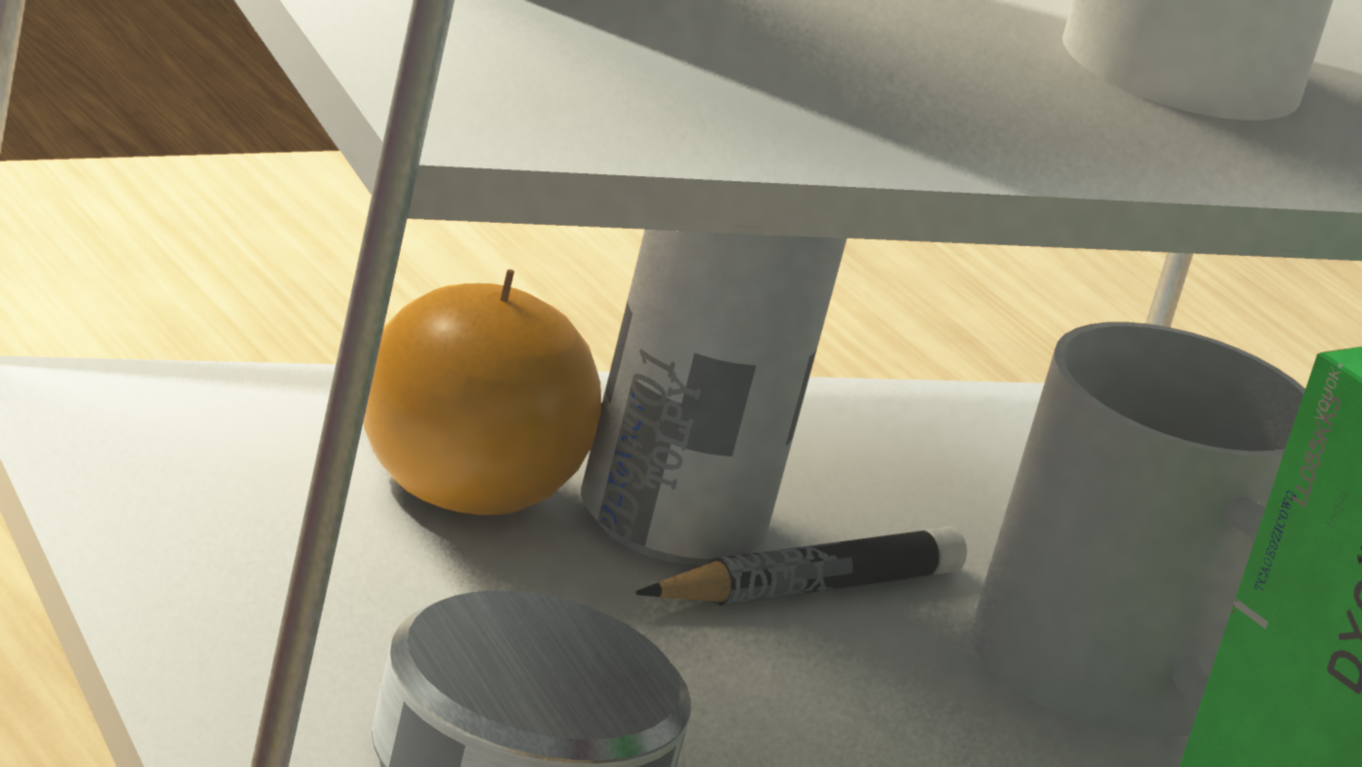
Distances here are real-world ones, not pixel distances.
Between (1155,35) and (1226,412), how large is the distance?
21.8 cm

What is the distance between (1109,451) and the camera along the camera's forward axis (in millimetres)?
1139

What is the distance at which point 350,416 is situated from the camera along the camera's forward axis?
35.19 inches

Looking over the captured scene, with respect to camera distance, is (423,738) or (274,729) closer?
(274,729)

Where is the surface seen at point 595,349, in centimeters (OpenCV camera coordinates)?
(-3.0, -1.2, 136.3)

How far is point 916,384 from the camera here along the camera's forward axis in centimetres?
136.5

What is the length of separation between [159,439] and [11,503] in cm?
6.3

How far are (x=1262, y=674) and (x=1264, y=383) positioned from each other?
224 mm

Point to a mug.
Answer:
(1132, 524)

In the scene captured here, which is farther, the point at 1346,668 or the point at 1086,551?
the point at 1086,551

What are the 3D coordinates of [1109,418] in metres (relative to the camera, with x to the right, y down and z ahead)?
(0.127, 0.010, 1.136)

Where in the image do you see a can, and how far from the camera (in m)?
[526,688], 1.043 m

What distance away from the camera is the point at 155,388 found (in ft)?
4.029

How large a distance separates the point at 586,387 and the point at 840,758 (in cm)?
14.6

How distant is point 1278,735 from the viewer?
0.986 meters

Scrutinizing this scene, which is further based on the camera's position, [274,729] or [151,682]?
[151,682]

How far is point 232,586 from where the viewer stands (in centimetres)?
112.7

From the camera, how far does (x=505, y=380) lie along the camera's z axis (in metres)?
1.161

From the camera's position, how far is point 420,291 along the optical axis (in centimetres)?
137.3
